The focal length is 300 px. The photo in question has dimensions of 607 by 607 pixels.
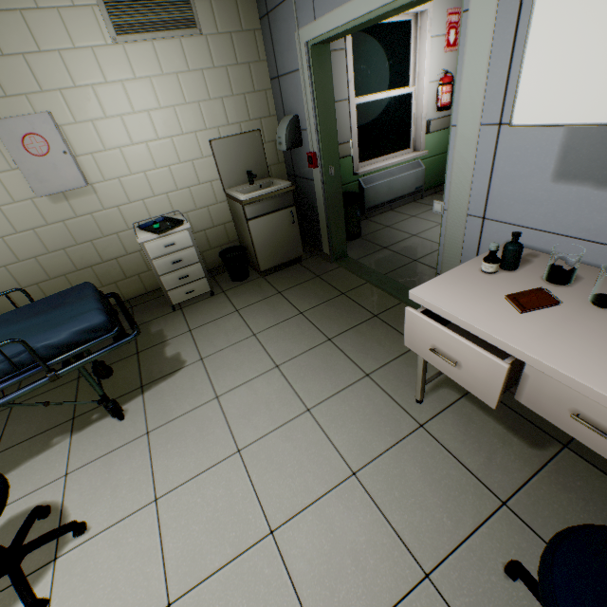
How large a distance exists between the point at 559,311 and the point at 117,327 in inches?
90.7

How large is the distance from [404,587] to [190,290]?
2.96m

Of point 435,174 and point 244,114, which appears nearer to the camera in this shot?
point 244,114

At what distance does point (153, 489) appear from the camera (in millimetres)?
1757

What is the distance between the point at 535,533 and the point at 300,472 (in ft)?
3.61

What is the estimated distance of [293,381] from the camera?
2.26 meters

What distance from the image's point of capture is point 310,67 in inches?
105

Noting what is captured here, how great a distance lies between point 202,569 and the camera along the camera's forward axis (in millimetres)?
1411

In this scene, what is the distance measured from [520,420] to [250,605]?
5.44 ft

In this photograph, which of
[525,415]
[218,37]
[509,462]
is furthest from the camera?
[218,37]

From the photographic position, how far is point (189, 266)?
3.22 metres

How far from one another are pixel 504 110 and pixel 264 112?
2671 millimetres

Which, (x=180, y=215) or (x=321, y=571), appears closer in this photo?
(x=321, y=571)

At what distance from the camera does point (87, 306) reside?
1971mm

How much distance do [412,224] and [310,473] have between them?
12.0 feet

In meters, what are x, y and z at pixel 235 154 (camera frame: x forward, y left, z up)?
(3.45, 0.77, 1.70)

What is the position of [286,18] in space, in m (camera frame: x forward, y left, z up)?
(2.66, 0.15, 2.49)

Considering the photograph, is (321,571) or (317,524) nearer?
(321,571)

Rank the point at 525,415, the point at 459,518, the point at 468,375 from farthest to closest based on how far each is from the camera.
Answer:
the point at 525,415
the point at 459,518
the point at 468,375

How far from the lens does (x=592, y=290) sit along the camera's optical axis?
1.29m

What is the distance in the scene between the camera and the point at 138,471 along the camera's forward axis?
1.86 m

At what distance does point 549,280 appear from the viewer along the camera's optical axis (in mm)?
1362

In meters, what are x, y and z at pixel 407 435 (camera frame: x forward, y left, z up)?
(1.78, -0.61, -0.78)
